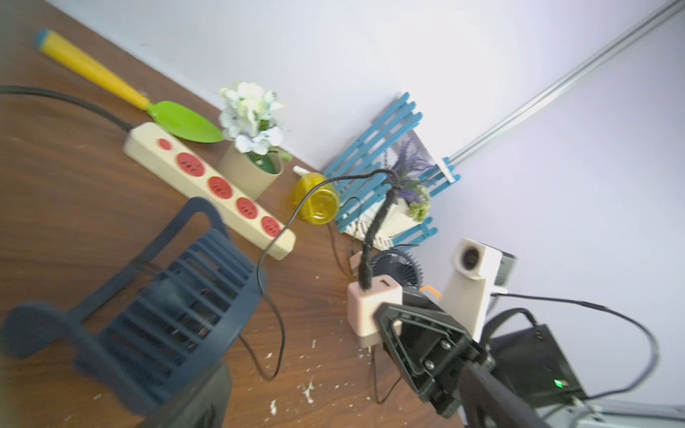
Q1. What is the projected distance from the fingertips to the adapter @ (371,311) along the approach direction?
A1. approximately 8.5 cm

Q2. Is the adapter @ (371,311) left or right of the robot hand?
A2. right

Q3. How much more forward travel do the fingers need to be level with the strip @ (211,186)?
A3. approximately 28.3 cm

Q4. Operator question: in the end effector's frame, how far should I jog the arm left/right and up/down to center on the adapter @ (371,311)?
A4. 2.4 cm to the right, 6.0 cm down

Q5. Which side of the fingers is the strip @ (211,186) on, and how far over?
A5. 19.6 cm to the left

